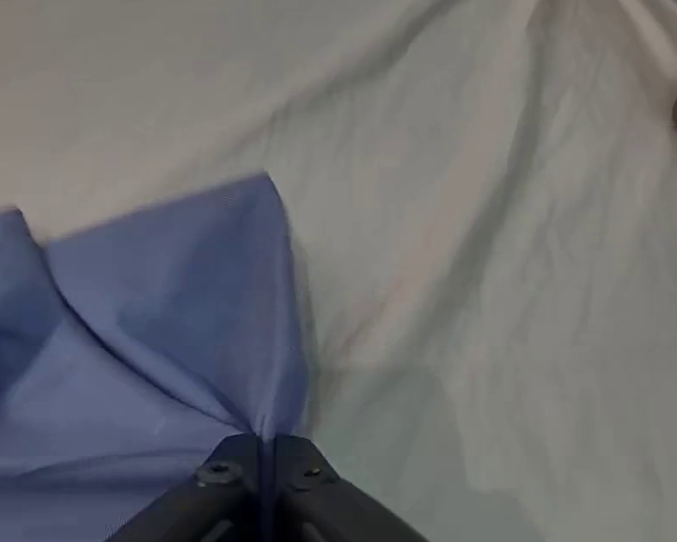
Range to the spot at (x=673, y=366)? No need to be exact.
About 17 centimetres from the camera.
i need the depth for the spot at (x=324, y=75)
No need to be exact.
27 centimetres, roughly.
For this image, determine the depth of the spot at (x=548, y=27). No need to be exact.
Depth: 33 centimetres.
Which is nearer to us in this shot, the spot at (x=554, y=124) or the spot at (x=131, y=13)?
The spot at (x=554, y=124) is closer to the camera.
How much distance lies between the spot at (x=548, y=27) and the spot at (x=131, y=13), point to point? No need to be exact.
Somewhere around 33 centimetres.
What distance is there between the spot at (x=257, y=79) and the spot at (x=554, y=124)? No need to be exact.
Best guess: 17 centimetres.
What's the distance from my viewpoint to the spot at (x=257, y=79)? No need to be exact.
Its depth is about 26 centimetres.
